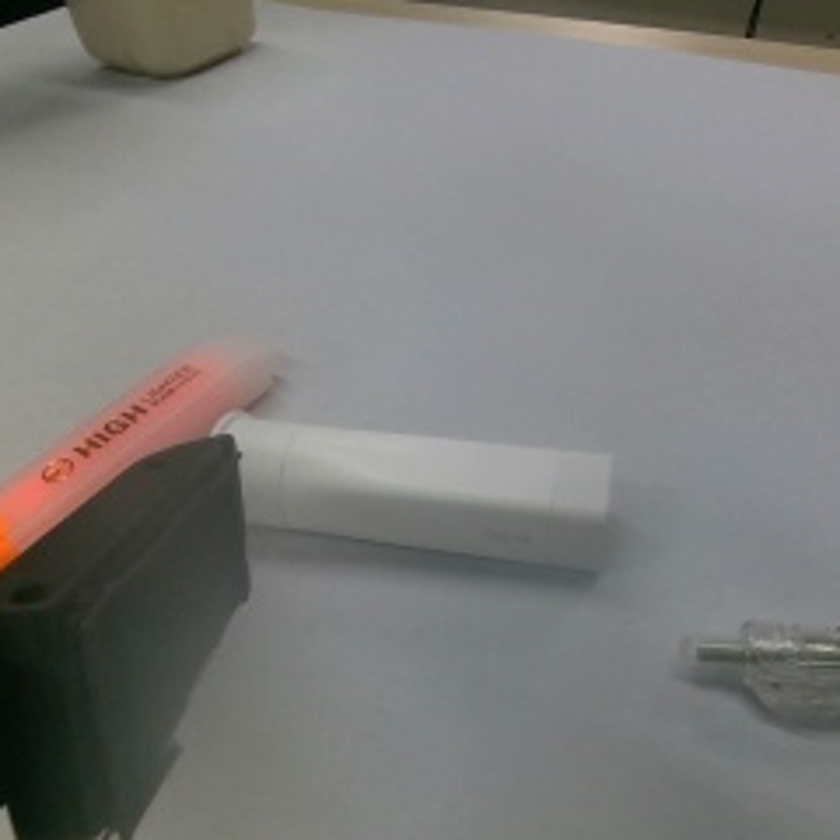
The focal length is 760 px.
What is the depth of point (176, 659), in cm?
7.3
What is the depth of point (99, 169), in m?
0.338
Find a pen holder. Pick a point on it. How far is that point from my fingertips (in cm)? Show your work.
Where the fingertips would meet: at (559, 463), depth ~ 11.2 cm
Pen holder: at (162, 40), depth ~ 40.5 cm
Forward = object depth - fingertip depth = 40.5 - 11.2 = 29.3 cm
Right of the fingertips ~ -18.9 cm
Down from the fingertips ~ -21.0 cm
Distance = sqrt(forward**2 + right**2 + down**2) = sqrt(29.3**2 + (-18.9)**2 + (-21.0)**2) = 40.7 cm
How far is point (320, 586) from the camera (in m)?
0.167
